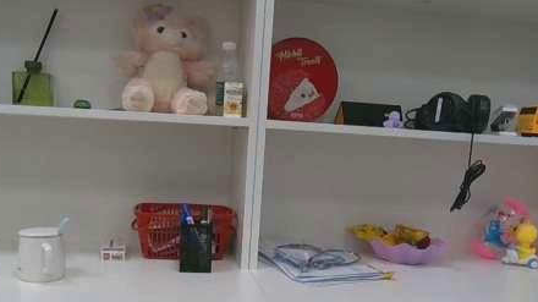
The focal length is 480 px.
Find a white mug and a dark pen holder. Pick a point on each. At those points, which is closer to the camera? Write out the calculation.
White mug: pixel (42, 245), depth ≈ 92.6 cm
Dark pen holder: pixel (196, 235), depth ≈ 105.7 cm
Comparison: 92.6 < 105.7
Answer: white mug
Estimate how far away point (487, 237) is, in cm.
134.4
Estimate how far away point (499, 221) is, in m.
1.34
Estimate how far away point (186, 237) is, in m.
1.06
